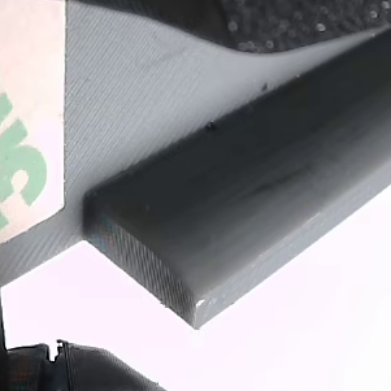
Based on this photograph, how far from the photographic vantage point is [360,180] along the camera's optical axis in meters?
0.13

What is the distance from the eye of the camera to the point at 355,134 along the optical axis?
5.42 inches

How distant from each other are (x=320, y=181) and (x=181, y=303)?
30 millimetres

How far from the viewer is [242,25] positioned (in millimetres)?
64

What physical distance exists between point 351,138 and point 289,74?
16 millimetres

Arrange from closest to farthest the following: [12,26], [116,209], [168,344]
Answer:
[12,26]
[116,209]
[168,344]

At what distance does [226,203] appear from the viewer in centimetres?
12.2

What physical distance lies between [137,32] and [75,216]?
0.03 meters

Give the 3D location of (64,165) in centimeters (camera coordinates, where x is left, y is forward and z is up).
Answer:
(1.6, 11.1, 0.4)

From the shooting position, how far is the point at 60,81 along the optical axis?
10.2cm

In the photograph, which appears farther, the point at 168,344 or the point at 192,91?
the point at 168,344

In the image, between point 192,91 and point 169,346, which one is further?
point 169,346

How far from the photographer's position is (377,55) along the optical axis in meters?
0.15

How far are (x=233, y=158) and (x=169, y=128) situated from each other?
0.01 m

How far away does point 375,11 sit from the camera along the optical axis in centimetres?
6.5

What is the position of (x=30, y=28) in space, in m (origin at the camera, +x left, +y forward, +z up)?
(0.017, 0.094, 0.018)

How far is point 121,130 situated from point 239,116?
0.03m

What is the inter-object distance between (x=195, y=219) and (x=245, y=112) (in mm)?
26

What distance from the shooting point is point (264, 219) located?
121 mm

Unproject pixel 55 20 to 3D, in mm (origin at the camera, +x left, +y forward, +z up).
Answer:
(15, 96, 19)

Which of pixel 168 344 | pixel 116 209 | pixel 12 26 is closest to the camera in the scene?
pixel 12 26

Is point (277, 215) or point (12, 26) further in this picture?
point (277, 215)

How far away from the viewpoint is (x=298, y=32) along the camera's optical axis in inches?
2.61
